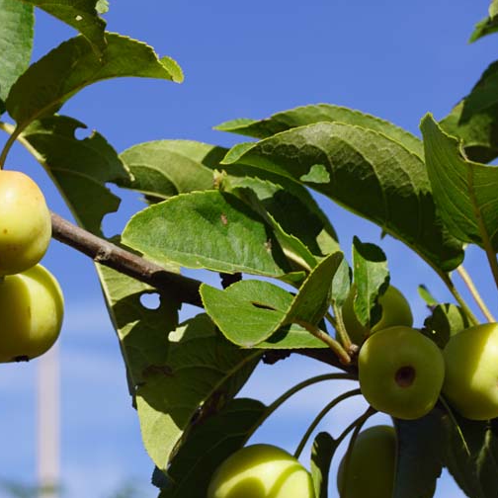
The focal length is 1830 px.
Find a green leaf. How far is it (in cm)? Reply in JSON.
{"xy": [361, 179], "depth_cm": 56.3}
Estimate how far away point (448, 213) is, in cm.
56.2
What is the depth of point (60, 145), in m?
0.62
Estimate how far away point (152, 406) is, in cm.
57.2
